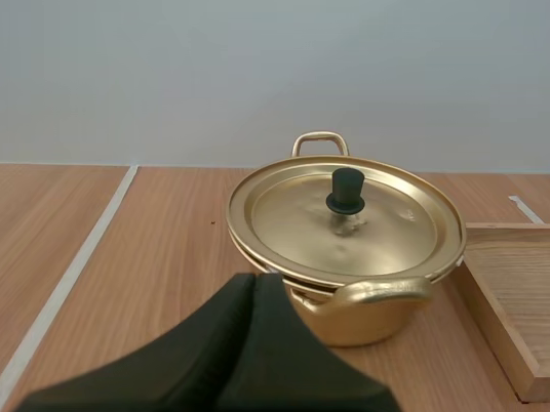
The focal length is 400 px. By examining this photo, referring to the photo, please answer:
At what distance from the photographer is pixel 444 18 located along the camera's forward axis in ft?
1.31

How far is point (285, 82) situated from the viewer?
437mm

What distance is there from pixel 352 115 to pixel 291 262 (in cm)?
27.1

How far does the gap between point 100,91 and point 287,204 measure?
0.916 ft

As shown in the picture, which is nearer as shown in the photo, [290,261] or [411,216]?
[290,261]

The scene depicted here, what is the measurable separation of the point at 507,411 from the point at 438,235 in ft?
0.37

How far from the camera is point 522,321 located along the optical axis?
0.28 metres

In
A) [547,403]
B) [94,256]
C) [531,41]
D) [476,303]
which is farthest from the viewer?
[531,41]

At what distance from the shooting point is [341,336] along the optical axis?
25.8 cm

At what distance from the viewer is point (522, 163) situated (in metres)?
0.49

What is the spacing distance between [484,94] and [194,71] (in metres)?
0.33

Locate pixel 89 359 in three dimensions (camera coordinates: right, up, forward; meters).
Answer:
(-0.118, -0.098, 0.265)

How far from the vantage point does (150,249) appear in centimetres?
36.0

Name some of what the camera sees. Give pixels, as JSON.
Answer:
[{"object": "pot", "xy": [360, 318]}]

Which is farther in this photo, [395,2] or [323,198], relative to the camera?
[395,2]

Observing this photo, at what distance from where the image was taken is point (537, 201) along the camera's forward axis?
443mm

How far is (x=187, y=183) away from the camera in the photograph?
1.509 feet

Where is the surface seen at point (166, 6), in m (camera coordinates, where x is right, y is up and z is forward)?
(-0.108, 0.199, 0.395)
